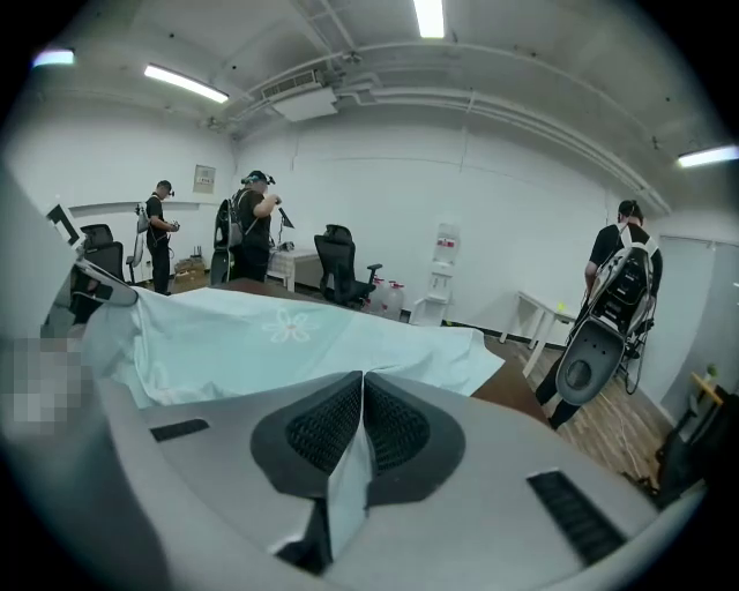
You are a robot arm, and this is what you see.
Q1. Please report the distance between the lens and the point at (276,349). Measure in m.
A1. 0.368 m or so.

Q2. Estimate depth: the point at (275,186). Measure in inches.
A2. Roughly 102.7 in from the viewpoint.

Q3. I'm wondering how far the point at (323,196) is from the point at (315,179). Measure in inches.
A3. 13.1 in or so.

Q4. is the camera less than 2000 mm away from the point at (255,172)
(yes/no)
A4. Yes.

